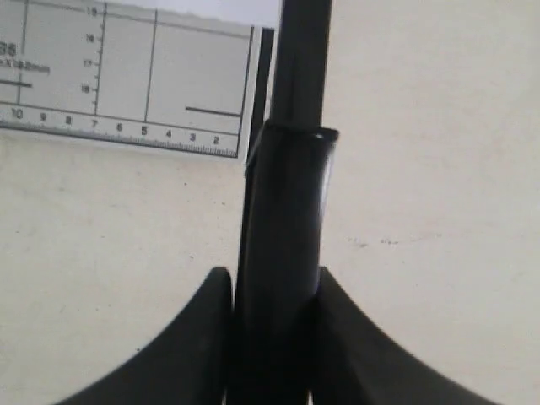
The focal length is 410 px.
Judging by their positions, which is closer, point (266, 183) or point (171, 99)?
point (266, 183)

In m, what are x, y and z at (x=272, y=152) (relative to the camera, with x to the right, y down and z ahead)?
(0.001, -0.006, 0.083)

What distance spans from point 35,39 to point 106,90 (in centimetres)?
3.3

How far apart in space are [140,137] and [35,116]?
41 mm

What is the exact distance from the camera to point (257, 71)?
178 millimetres

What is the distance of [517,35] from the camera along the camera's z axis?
227 mm

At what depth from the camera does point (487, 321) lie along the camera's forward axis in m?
0.238

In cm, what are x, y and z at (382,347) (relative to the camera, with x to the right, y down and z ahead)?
(2.1, 3.0, 7.8)

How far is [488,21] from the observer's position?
0.737ft

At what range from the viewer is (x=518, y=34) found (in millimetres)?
227

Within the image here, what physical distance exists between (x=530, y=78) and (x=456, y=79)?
43mm

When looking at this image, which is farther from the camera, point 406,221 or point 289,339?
point 406,221

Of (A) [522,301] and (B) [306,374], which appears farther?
(A) [522,301]

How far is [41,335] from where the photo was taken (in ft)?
0.699

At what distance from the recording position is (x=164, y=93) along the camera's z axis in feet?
0.572

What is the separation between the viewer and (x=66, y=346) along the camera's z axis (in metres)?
0.215

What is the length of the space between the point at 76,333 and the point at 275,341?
170 millimetres

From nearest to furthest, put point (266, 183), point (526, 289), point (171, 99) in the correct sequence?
point (266, 183) → point (171, 99) → point (526, 289)

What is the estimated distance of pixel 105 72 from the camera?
6.73 inches

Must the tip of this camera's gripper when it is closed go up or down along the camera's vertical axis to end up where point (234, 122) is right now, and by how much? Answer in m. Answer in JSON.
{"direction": "up", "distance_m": 0.058}

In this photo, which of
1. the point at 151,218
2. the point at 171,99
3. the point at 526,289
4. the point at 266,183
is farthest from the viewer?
the point at 526,289

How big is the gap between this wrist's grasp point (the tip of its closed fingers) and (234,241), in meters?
0.102

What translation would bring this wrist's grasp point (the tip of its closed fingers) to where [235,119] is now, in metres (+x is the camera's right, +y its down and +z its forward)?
(-0.014, -0.060, 0.058)

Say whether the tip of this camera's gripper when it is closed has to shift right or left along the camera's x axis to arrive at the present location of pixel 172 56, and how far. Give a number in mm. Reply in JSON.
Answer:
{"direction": "left", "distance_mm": 39}

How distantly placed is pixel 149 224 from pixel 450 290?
6.63 inches

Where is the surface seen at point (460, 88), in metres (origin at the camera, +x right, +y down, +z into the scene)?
(0.103, -0.052, 0.226)

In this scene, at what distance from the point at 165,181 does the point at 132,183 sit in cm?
1.7
